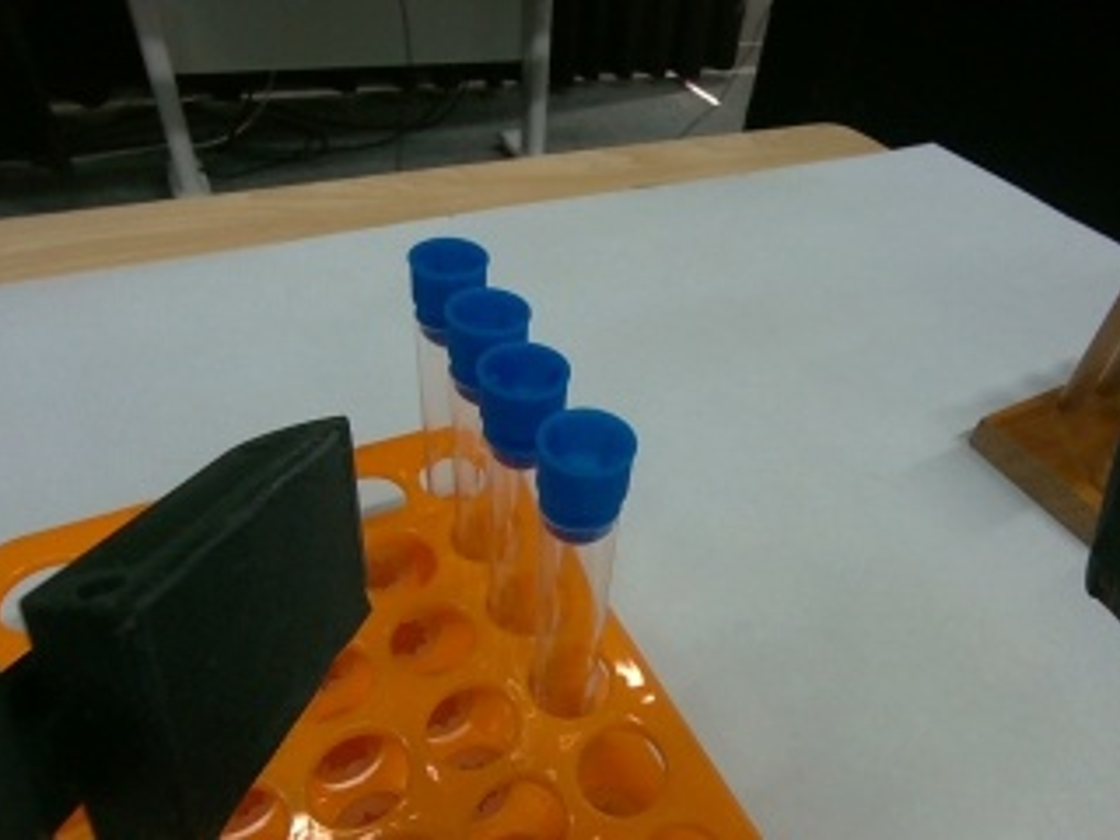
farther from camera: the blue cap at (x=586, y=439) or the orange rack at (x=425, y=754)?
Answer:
The orange rack
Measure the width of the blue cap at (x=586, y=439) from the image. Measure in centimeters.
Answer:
1.5 cm
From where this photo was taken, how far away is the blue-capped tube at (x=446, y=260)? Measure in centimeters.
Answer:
15.9 cm
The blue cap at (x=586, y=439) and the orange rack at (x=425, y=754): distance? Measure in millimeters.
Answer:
75 mm
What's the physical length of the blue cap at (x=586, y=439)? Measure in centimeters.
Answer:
2.2 cm
